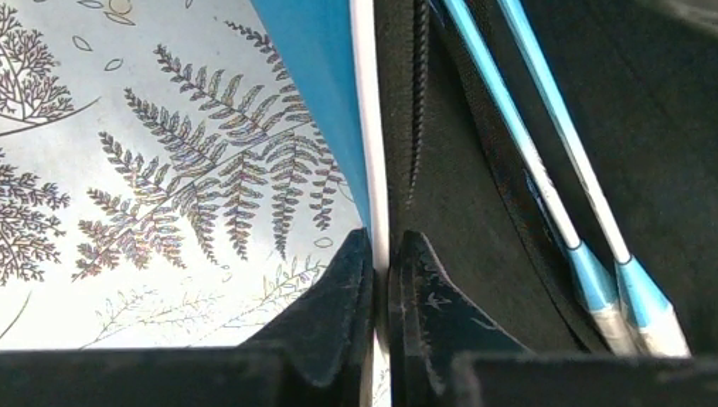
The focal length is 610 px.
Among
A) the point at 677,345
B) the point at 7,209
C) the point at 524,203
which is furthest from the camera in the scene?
the point at 677,345

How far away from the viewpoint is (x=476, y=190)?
0.920ft

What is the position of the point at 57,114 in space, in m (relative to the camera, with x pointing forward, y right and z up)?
(0.215, -0.104, 0.031)

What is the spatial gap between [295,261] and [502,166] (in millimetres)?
103

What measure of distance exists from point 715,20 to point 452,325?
0.076 meters

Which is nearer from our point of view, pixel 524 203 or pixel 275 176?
pixel 275 176

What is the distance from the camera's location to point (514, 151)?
0.274m

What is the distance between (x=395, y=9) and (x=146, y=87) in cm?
16.4

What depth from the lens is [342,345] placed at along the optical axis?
0.260 ft

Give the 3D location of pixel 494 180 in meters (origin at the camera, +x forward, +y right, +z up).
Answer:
(0.282, 0.064, 0.011)

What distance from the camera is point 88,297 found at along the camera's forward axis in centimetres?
23.3

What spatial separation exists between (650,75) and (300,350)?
25.3cm

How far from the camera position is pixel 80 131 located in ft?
0.721

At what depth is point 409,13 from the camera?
8.8 centimetres

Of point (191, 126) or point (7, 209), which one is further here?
point (191, 126)

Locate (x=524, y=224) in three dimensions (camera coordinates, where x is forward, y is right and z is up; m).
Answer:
(0.293, 0.081, -0.010)

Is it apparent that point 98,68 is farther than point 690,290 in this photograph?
No

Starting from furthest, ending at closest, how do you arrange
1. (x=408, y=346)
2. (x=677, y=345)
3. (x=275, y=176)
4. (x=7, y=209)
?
1. (x=677, y=345)
2. (x=275, y=176)
3. (x=7, y=209)
4. (x=408, y=346)

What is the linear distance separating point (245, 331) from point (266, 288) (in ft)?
0.066

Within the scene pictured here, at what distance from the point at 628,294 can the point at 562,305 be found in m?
0.033

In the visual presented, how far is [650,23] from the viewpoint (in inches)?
10.31

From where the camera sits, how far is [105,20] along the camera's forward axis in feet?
0.709

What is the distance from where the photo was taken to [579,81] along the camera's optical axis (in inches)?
10.52
